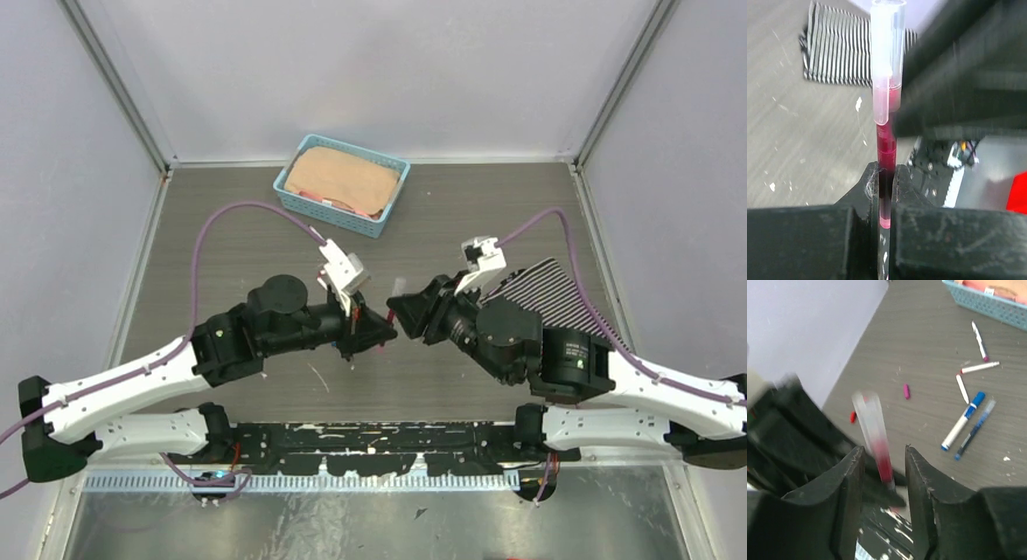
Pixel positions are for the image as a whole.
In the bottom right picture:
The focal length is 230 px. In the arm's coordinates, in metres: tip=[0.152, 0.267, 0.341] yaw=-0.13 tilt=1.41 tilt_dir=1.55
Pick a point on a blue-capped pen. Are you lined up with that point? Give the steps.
Blue-capped pen: pixel (962, 423)
Spot straight below the gripper: (990, 510)
Offset right in the image ~ -0.017 m
Offset up in the image ~ 0.169 m
Image right, in the arm's axes = (cos(yaw), sin(yaw)) = (cos(-0.13), sin(-0.13)) = (0.992, -0.130)
Image up, in the arm's axes = (-sin(yaw), cos(yaw)) = (0.130, 0.992)
Move = offset right * image right + offset up * image up = -0.017 * (0.992, -0.130) + 0.169 * (0.130, 0.992) = (0.005, 0.170) m
New position = tip + move = (0.152, 0.267) + (0.005, 0.170) = (0.157, 0.437) m
Length of the move = sqrt(0.005**2 + 0.170**2) = 0.170 m
Lined up (within 0.02 m)? 0.170 >= 0.02, so no
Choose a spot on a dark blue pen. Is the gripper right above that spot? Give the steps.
Dark blue pen: pixel (975, 429)
Spot straight below the gripper: (990, 510)
Offset right in the image ~ 0.005 m (measured in the arm's xy plane; from this camera angle, the point appears left of the landing spot)
Offset up in the image ~ 0.151 m
Image right, in the arm's axes = (cos(yaw), sin(yaw)) = (cos(-0.13), sin(-0.13)) = (0.992, -0.130)
Image up, in the arm's axes = (-sin(yaw), cos(yaw)) = (0.130, 0.992)
Move = offset right * image right + offset up * image up = 0.005 * (0.992, -0.130) + 0.151 * (0.130, 0.992) = (0.025, 0.149) m
New position = tip + move = (0.152, 0.267) + (0.025, 0.149) = (0.177, 0.416) m
Length of the move = sqrt(0.025**2 + 0.149**2) = 0.151 m
Lined up (within 0.02 m)? 0.151 >= 0.02, so no
